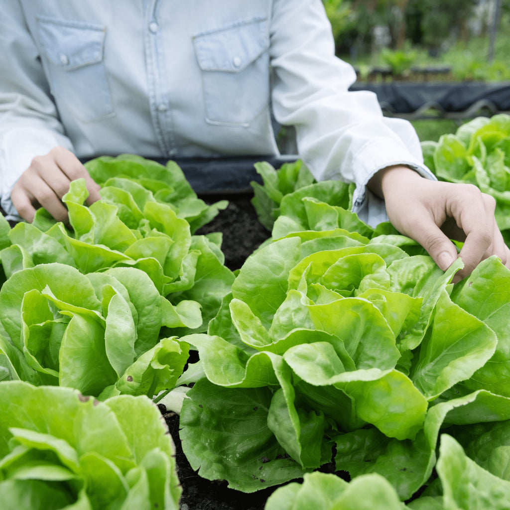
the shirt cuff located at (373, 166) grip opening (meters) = 0.098
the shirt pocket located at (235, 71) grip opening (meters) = 0.094
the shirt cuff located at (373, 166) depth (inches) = 33.4
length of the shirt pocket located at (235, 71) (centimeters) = 14.0
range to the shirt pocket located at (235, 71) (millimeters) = 998
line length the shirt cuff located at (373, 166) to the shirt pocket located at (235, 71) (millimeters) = 265
